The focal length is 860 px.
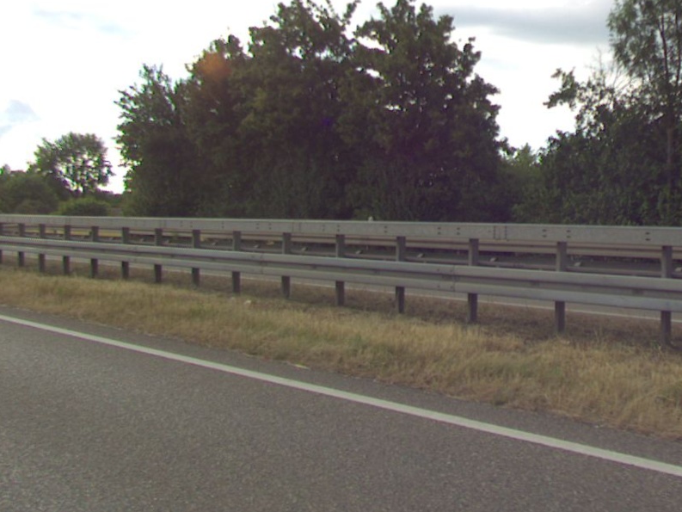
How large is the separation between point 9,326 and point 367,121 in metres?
20.4

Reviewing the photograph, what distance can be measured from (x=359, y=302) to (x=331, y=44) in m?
21.8

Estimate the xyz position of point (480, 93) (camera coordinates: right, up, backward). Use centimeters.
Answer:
(485, 553, -2950)

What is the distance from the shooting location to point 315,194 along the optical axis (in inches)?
1310

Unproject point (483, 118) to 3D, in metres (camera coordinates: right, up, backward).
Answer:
(4.53, 4.23, -26.78)

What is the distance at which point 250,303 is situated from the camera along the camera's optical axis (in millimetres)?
12838

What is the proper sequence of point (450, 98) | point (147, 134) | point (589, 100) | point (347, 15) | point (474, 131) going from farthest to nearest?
point (147, 134), point (347, 15), point (450, 98), point (474, 131), point (589, 100)

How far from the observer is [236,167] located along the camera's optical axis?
39083 mm

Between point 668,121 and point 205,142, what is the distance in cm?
2128

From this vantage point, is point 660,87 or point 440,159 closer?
point 660,87

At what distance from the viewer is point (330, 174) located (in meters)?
32.9

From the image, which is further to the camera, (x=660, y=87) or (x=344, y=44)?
(x=344, y=44)

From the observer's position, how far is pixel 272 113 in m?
32.5

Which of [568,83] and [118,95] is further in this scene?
[118,95]

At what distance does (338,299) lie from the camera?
13250 millimetres

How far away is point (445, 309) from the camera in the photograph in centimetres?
1165

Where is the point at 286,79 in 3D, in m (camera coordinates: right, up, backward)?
(-1.93, 6.34, -32.18)

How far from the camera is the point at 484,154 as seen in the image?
87.9 ft

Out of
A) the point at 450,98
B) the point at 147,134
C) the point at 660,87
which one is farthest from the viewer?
the point at 147,134

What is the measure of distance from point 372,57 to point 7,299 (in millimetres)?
18776

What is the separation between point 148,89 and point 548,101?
81.4ft

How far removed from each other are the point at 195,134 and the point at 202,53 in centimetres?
469

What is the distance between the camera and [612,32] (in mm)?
20868
